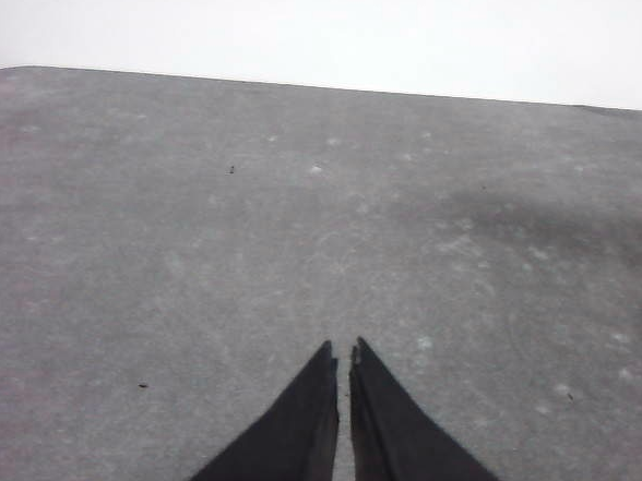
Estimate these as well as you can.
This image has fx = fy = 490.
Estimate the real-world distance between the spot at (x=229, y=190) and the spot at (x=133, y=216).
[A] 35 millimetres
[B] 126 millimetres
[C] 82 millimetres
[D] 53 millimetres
C
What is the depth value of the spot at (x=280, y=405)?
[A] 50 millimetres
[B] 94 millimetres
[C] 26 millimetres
B
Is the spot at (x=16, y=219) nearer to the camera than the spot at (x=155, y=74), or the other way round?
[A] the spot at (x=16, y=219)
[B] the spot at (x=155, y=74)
A
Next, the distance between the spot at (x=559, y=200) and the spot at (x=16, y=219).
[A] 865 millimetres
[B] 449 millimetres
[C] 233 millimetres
B
